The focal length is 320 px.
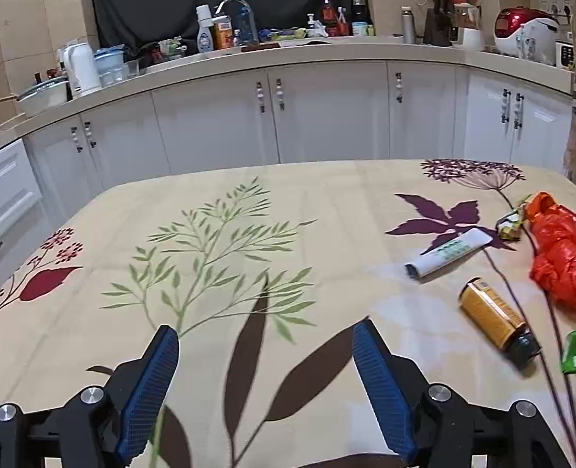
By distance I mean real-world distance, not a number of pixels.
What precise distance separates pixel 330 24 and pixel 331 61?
645 mm

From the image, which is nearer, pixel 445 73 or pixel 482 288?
pixel 482 288

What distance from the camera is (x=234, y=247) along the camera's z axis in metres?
0.294

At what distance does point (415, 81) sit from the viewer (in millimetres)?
1056

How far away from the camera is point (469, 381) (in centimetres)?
15.5

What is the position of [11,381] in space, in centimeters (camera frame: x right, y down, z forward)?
(-21.9, 11.6, 16.4)

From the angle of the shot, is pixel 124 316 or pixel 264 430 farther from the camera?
pixel 124 316

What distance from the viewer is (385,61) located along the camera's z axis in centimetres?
101.8

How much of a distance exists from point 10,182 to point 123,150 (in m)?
0.551

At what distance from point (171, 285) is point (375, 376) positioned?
8.13 inches

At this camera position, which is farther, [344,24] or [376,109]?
[344,24]

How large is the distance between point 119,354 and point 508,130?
117.6 cm

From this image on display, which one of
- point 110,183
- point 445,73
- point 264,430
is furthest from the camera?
point 110,183

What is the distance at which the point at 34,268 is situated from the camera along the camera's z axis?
11.88 inches

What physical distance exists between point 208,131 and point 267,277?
102.5 centimetres

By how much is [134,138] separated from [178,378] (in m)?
1.194

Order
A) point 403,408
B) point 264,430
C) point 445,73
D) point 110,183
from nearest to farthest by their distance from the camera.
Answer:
1. point 403,408
2. point 264,430
3. point 445,73
4. point 110,183

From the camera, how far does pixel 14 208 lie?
1.005 meters

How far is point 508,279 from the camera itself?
21.8cm

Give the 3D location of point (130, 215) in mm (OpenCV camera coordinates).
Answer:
(-206, -26, 387)

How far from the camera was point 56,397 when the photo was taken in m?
0.158

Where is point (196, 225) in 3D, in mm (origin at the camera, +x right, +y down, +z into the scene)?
(-98, -10, 340)

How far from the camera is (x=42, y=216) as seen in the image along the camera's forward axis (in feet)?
4.019
